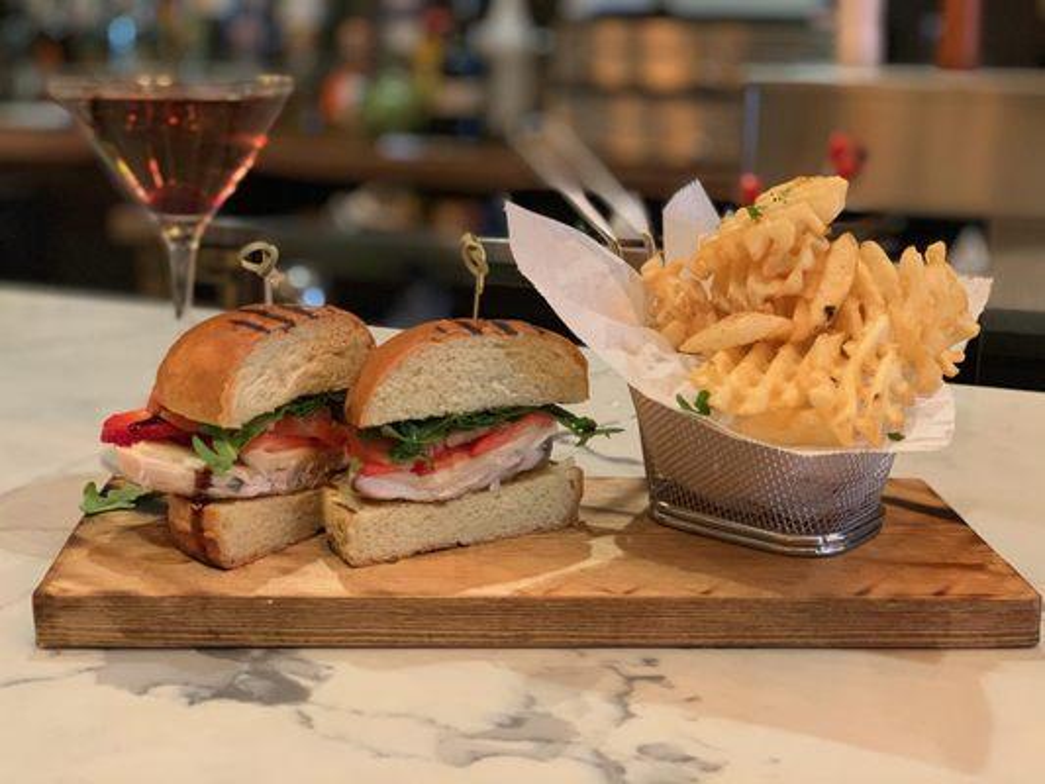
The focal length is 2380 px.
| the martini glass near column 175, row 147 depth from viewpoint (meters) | 1.202 |
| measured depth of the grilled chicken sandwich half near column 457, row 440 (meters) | 0.908 |
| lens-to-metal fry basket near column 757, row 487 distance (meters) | 0.902 |
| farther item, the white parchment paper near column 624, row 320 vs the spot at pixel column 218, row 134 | spot at pixel column 218, row 134 |
